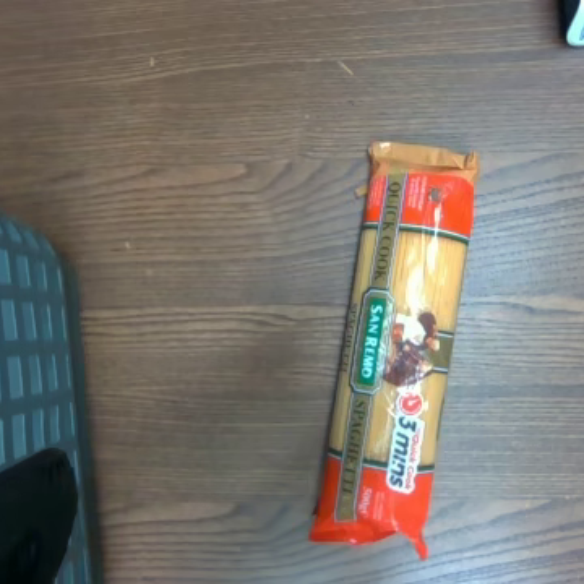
- depth to the long packet: 40.1 centimeters.
- the long packet left/right of gripper: Right.
